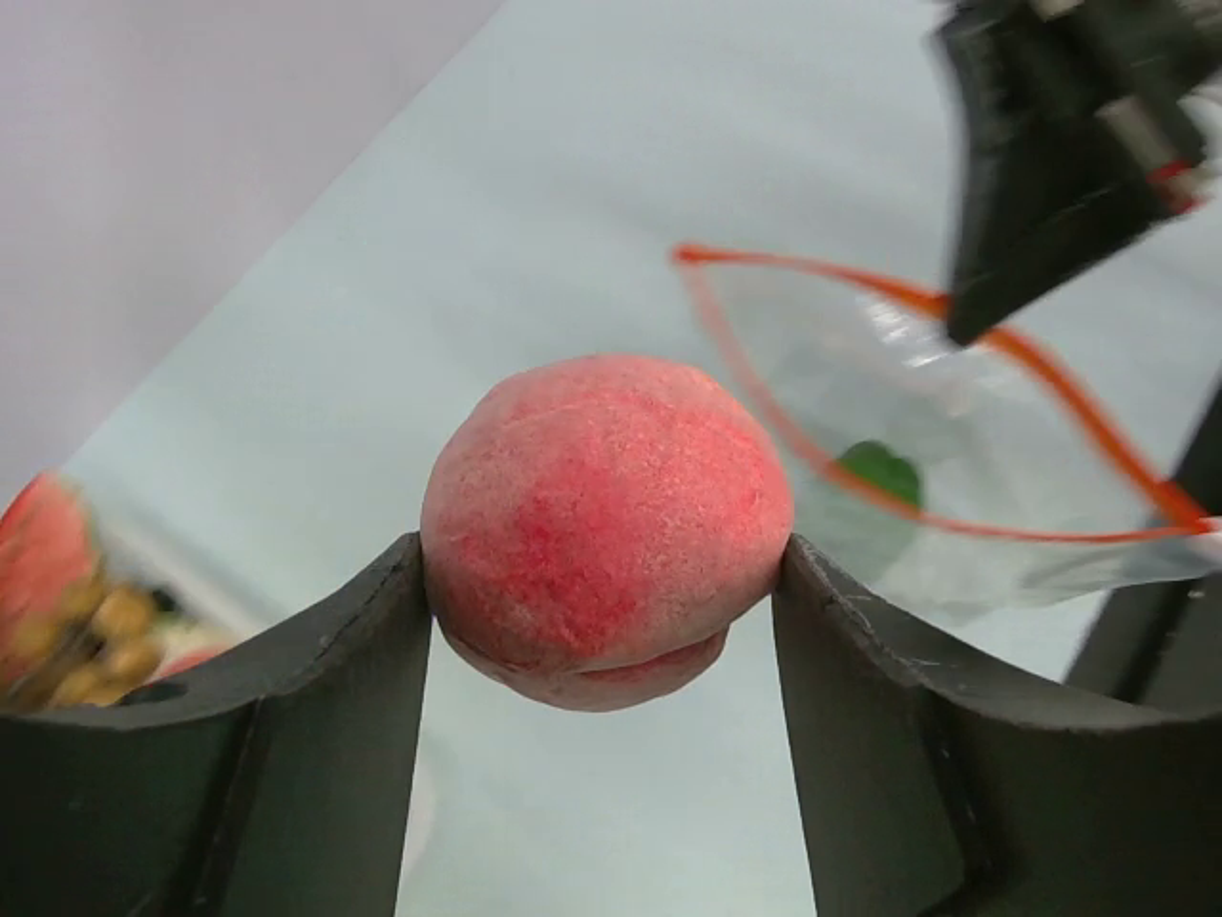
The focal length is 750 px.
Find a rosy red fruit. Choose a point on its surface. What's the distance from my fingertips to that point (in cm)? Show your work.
Where the fingertips would meet: at (608, 553), depth ≈ 14.9 cm
Rosy red fruit: at (608, 511), depth ≈ 11.7 cm
Ahead = object depth - fingertip depth = 11.7 - 14.9 = -3.2 cm
Right of the fingertips ≈ 0.0 cm
Down from the fingertips ≈ -1.0 cm
Total distance = √(ahead² + right² + down²) = √((-3.2)² + 0.0² + (-1.0)²) = 3.4 cm
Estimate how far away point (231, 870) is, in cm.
6.7
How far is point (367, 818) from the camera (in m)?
0.10
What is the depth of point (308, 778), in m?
0.08
